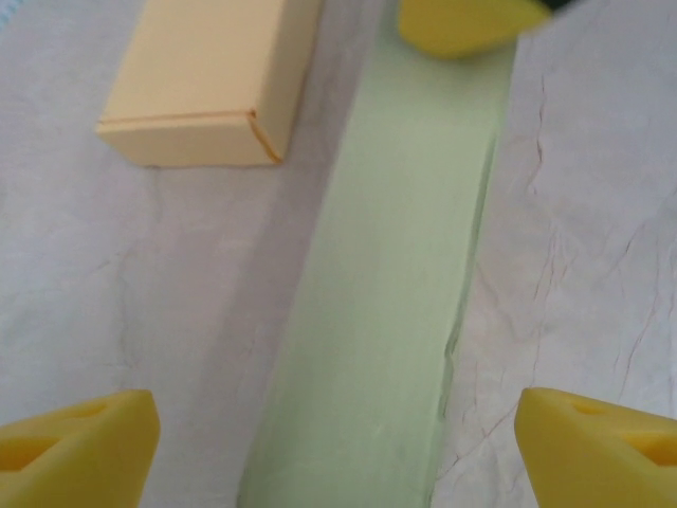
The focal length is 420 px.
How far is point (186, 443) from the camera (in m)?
0.203
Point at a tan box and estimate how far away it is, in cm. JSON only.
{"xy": [205, 94], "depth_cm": 21.8}
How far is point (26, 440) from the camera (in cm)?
7.0
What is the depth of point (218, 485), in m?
0.192
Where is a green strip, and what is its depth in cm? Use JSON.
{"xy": [351, 431], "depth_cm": 8.8}
